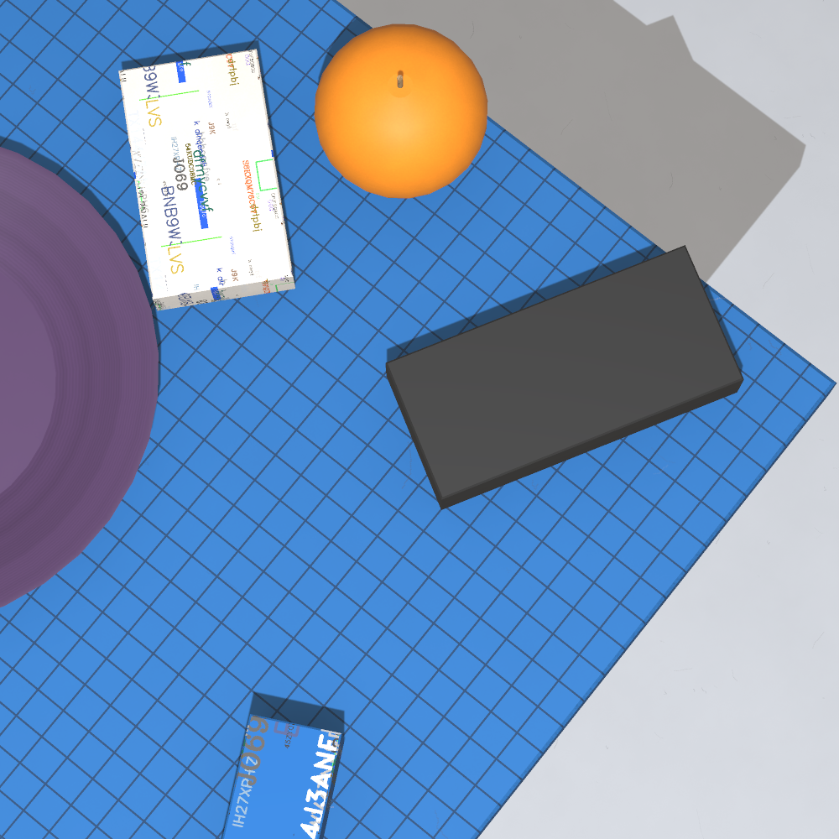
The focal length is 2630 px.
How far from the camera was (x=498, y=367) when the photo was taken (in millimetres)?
1152

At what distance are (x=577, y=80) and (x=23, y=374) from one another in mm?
999

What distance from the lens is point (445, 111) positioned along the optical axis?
113.6cm

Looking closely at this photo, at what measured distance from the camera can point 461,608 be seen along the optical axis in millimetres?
1159

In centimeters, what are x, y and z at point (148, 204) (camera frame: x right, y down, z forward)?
(-12.1, -9.6, 117.3)

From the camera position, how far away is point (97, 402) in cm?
116.6

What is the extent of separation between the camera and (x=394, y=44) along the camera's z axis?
3.746 feet

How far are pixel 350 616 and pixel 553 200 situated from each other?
21.1 cm

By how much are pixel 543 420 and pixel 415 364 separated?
6.1 centimetres

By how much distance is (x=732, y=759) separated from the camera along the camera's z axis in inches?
78.16

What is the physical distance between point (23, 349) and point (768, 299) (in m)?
0.989

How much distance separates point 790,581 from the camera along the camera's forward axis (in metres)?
2.012

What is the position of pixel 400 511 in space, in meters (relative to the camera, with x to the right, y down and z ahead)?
(-0.008, 0.041, 1.168)

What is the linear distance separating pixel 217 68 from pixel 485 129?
0.126 meters

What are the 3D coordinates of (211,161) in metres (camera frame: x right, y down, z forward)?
(-0.093, -0.116, 1.177)

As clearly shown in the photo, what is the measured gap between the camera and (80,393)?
1.171 m

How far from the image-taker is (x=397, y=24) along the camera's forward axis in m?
1.159

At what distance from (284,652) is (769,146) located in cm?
103.7
